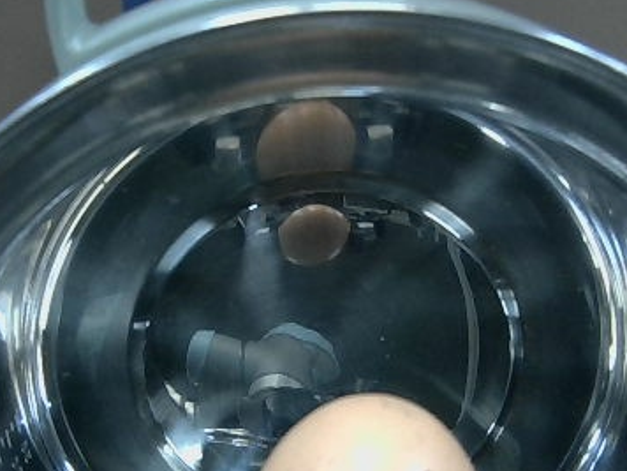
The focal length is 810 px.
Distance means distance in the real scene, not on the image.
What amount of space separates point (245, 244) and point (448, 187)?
69 millimetres

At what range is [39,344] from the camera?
0.263 m

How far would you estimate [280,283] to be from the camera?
0.276 meters

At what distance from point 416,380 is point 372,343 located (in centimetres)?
2.1

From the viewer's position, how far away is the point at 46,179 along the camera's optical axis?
0.170m

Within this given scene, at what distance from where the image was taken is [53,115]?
0.161 meters

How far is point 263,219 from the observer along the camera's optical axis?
0.269 meters

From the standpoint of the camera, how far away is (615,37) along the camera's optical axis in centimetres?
29.1

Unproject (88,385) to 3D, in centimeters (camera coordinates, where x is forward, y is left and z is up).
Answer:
(27.4, 7.7, -5.1)

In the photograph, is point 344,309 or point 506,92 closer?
point 506,92

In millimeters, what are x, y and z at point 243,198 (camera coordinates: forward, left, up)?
(265, 23, 12)

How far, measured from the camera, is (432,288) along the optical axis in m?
0.278

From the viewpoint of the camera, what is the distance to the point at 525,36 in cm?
15.9

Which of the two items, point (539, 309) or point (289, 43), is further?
point (539, 309)

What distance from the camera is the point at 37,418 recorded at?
0.263 meters

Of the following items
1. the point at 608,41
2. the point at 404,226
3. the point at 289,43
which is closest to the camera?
the point at 289,43

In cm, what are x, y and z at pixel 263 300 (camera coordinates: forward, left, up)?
(27.8, 1.7, -2.2)

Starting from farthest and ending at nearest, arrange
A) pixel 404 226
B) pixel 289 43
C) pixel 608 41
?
1. pixel 608 41
2. pixel 404 226
3. pixel 289 43

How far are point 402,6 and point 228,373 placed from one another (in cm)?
16.3

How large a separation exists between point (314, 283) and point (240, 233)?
3.0 centimetres

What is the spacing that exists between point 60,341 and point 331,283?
0.304ft

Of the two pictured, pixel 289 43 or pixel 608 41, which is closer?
pixel 289 43

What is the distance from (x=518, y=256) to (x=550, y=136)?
0.321 ft
